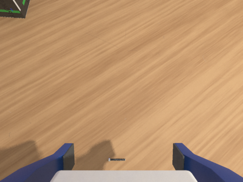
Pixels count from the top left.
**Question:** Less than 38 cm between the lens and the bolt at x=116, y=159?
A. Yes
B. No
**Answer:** A

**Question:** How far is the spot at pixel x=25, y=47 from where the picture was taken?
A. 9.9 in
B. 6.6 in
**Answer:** A

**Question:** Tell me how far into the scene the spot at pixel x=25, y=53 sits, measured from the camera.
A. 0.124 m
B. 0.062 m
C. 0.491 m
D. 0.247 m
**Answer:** D

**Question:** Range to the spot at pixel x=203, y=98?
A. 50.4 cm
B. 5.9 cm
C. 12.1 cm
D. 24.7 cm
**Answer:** D

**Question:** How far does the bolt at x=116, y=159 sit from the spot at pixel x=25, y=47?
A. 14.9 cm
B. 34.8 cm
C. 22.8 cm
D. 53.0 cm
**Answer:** C

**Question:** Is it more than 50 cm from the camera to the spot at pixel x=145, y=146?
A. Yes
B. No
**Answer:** B

